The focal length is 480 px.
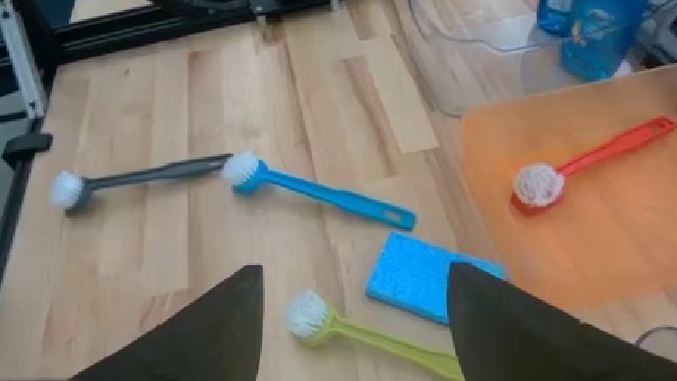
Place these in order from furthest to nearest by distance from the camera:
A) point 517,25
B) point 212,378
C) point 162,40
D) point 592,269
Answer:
point 162,40, point 517,25, point 592,269, point 212,378

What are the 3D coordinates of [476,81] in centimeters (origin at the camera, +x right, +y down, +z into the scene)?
(15.9, -12.6, 56.8)

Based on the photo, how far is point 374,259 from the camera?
43.7 centimetres

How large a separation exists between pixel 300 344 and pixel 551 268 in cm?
22.3

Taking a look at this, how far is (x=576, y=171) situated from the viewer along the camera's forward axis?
0.45 meters

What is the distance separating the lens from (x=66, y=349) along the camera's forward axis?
1.344 ft

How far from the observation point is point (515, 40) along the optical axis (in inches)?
23.80

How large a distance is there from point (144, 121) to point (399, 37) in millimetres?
344

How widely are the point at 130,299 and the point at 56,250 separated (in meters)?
0.11

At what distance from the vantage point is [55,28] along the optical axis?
69.2 centimetres

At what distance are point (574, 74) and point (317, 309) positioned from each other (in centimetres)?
40.2

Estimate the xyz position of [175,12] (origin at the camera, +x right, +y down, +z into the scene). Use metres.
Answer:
(-0.230, -0.250, 0.665)

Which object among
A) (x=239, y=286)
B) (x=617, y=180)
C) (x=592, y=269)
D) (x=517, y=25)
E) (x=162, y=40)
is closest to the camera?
(x=239, y=286)

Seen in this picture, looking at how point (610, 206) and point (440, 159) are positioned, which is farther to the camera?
point (440, 159)

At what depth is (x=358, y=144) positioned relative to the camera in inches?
20.67

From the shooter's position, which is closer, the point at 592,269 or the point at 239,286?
the point at 239,286

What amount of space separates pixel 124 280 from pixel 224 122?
0.715 feet

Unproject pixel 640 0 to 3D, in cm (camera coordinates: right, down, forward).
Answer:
(28.5, -17.9, 46.9)

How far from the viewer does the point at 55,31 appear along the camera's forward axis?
2.245ft

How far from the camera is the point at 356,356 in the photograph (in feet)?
1.26

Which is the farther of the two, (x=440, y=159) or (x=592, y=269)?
(x=440, y=159)

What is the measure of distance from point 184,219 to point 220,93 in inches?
7.58

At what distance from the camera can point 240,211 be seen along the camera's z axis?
485mm
